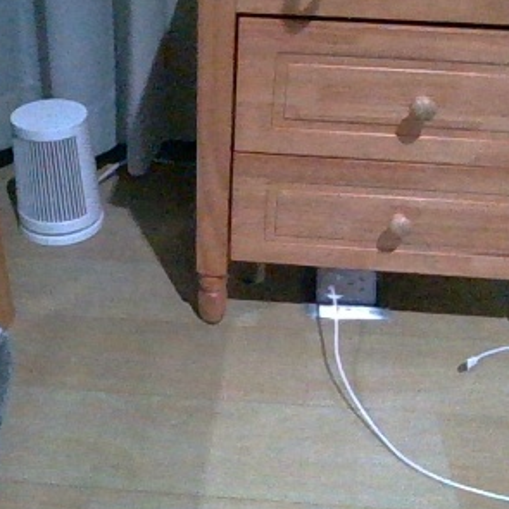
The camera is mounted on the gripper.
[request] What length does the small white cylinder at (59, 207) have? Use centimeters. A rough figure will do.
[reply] 21 centimeters.
